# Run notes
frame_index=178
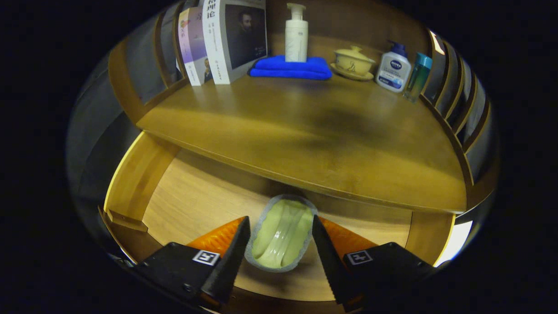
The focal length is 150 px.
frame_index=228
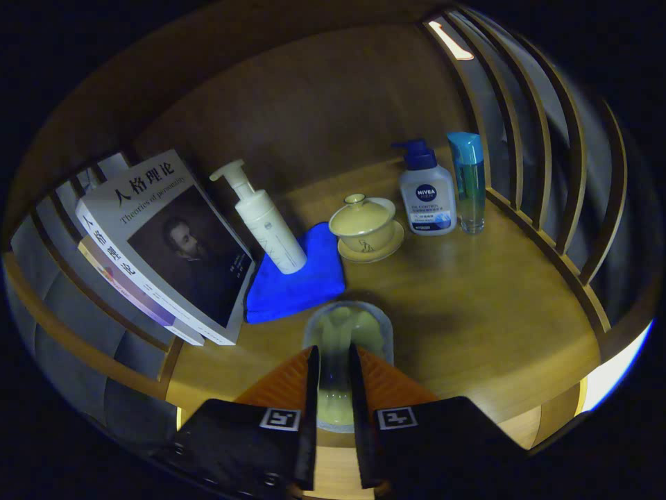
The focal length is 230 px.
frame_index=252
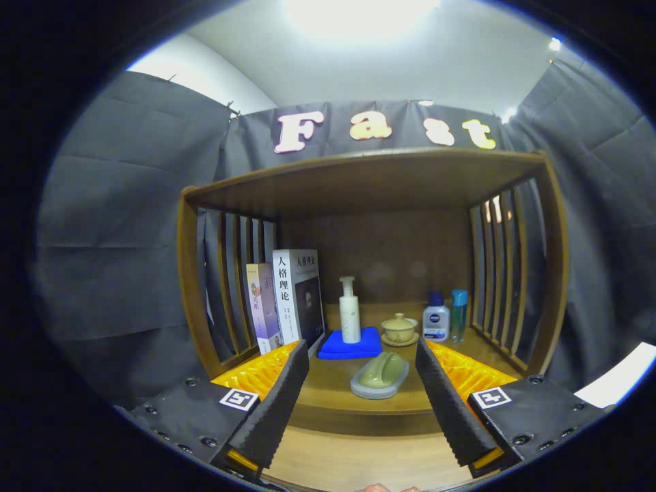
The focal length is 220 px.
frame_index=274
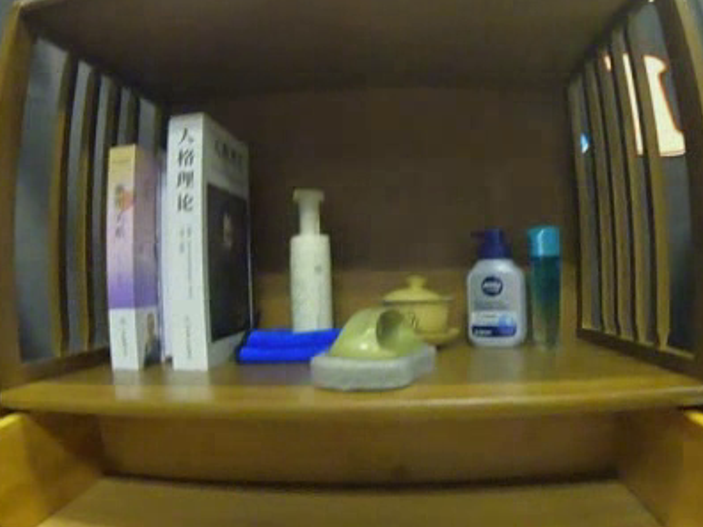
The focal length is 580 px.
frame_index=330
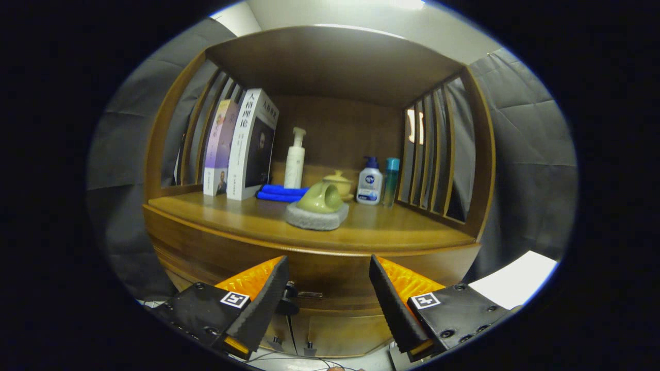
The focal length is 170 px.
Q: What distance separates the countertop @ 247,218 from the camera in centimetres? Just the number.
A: 20.4
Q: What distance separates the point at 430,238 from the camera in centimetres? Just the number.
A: 19.9
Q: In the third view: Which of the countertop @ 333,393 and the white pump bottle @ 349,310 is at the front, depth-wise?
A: countertop
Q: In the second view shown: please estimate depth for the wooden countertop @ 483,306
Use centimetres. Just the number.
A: 17.6
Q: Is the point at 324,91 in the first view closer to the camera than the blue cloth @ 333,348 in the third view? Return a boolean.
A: True
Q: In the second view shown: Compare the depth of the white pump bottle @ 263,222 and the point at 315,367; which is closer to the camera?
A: point at 315,367
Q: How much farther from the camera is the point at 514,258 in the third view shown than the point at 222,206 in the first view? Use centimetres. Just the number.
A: 9.6
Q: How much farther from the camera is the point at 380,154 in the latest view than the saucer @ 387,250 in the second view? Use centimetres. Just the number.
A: 23.4
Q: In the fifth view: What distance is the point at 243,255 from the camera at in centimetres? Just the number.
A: 15.5
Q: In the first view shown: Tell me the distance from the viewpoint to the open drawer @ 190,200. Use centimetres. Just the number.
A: 20.6
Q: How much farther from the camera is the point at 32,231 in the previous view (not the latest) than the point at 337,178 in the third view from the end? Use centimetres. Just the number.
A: 62.1
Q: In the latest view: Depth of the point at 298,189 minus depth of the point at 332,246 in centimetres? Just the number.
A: 18.6
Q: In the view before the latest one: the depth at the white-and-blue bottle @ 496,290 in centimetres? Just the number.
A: 59.4
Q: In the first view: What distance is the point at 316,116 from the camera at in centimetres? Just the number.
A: 14.6
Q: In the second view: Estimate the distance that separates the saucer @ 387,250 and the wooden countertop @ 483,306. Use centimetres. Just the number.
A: 13.3
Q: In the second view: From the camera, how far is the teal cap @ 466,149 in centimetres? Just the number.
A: 17.3
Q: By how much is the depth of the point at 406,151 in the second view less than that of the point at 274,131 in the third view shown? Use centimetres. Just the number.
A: 98.7
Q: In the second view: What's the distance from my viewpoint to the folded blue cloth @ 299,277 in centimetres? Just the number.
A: 27.4
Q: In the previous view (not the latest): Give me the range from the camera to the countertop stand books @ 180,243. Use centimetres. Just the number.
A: 51.5
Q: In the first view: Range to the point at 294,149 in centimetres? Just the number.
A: 12.0
